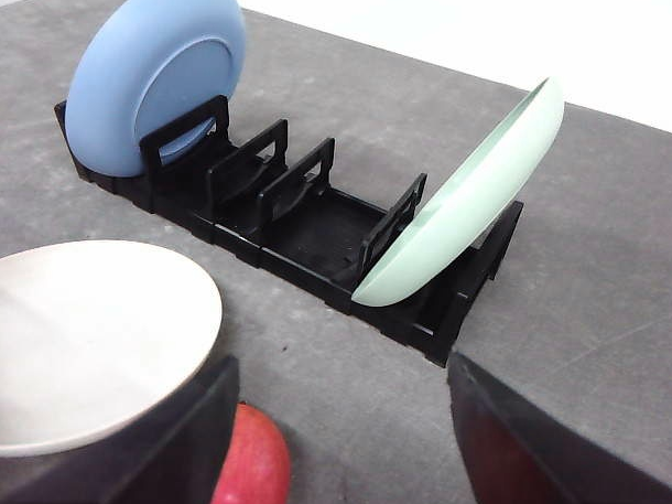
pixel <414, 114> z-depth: 630 mm
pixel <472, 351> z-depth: 379 mm
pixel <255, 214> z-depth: 456 mm
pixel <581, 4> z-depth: 597 mm
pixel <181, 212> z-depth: 450 mm
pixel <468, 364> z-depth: 119 mm
